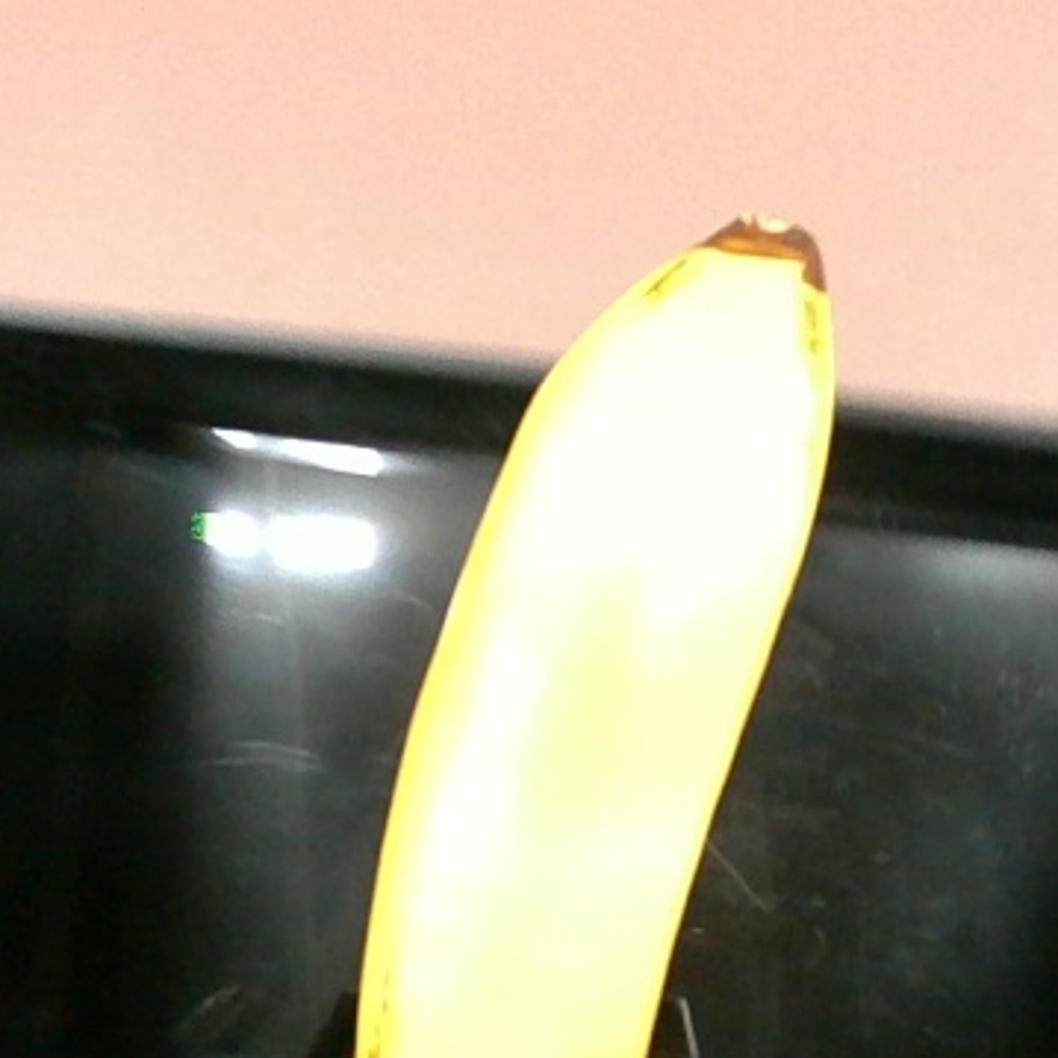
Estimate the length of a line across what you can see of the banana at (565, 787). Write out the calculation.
Physical size ≈ 3.5 cm
Endpoints: (408, 748), (708, 823)
Size in pixels = √((708 - 408)² + (823 - 748)²) = 309 px
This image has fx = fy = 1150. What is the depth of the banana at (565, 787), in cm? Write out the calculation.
Depth = focal length × physical size / size in pixels = 1150 × 3.5 / 309 = 13.0 cm
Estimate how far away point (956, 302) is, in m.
0.287
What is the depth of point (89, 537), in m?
0.311
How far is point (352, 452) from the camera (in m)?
0.308
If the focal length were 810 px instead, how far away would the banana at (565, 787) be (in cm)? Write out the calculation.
Depth = focal length × physical size / size in pixels = 810 × 3.5 / 309 = 9.2 cm
